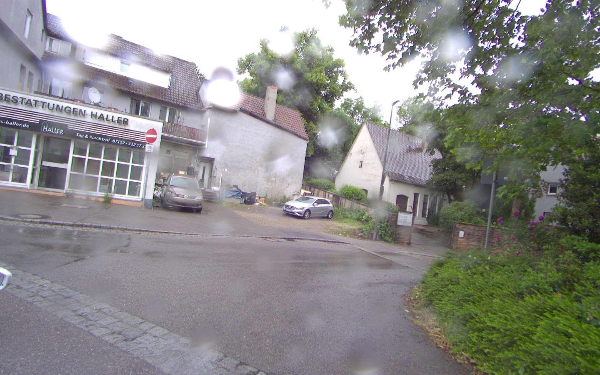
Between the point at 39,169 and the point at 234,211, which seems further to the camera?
the point at 234,211

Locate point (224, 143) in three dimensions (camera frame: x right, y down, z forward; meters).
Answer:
(-6.27, -4.13, 25.14)

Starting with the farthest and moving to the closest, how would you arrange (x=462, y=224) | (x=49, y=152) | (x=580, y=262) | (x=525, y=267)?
(x=462, y=224) → (x=49, y=152) → (x=525, y=267) → (x=580, y=262)

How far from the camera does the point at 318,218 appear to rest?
21.6 m

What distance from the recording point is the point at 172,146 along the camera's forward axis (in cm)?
2421

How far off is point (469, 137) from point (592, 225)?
341 centimetres

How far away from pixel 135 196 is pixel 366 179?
24.2m

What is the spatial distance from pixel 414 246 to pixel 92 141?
18.0 m

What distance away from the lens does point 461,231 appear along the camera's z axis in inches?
809

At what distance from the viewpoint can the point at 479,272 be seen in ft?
15.8

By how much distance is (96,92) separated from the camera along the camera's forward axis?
20372 mm

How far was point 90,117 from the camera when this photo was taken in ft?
42.2

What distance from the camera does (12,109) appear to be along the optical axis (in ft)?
39.4

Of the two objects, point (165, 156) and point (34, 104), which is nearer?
point (34, 104)

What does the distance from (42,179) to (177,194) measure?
5.95 metres

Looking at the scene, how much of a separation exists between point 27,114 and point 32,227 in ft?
26.2

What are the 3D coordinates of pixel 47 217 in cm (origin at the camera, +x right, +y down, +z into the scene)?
(-657, 52, 797)

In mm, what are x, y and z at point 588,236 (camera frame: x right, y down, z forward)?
(3941, 528, 4224)

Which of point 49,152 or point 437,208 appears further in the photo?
point 437,208

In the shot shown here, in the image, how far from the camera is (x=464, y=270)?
505 centimetres

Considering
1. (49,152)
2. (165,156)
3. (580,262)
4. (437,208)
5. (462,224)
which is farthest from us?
(437,208)

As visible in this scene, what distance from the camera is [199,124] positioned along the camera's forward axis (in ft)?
82.4

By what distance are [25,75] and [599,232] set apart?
80.2 ft
